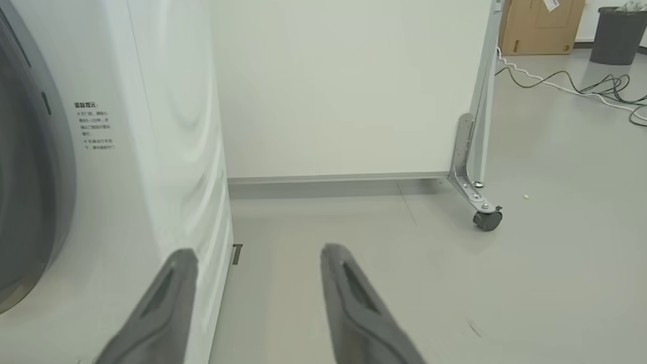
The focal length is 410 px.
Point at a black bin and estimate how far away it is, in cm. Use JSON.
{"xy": [623, 24], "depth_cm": 227.6}
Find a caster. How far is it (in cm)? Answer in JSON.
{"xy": [485, 220], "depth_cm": 97.9}
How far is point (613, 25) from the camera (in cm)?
231.9
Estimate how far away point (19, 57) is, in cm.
33.8
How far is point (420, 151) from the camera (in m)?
1.088
